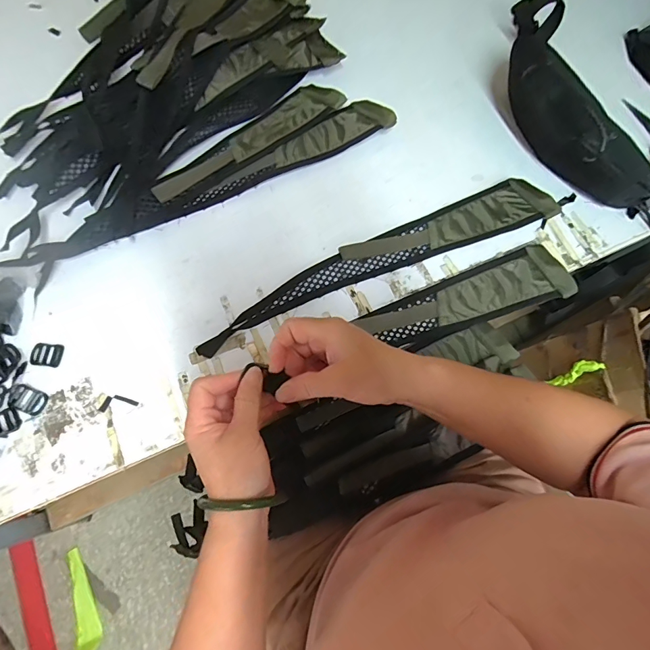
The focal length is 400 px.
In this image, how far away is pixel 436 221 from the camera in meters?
0.54

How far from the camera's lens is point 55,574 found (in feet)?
3.33

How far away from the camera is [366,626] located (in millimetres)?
277

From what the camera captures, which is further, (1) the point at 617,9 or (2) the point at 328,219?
(1) the point at 617,9

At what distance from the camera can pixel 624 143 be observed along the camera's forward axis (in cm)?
55.4

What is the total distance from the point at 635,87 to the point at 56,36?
92.1 centimetres

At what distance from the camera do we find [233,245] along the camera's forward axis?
51.4 cm

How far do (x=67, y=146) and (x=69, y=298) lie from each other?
206mm

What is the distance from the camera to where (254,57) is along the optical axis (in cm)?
56.2

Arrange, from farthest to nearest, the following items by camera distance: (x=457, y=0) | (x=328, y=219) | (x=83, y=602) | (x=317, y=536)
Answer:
(x=83, y=602)
(x=457, y=0)
(x=328, y=219)
(x=317, y=536)

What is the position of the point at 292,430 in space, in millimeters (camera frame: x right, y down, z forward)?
(-40, 132, 496)

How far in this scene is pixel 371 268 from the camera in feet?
1.70

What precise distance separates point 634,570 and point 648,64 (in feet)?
2.72

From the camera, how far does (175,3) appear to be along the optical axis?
59.1 cm

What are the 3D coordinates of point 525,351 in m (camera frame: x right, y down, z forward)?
(0.499, 0.066, 0.991)

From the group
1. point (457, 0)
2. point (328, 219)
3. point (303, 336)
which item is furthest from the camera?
point (457, 0)

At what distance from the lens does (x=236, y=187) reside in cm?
54.0

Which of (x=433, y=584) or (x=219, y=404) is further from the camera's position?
(x=219, y=404)

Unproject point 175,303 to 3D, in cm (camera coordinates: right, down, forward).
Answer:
(-18.3, -2.7, 48.6)

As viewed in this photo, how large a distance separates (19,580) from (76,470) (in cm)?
91.6

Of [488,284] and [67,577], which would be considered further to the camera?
[67,577]

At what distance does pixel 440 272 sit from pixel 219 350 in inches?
11.74

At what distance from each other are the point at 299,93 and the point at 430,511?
574mm
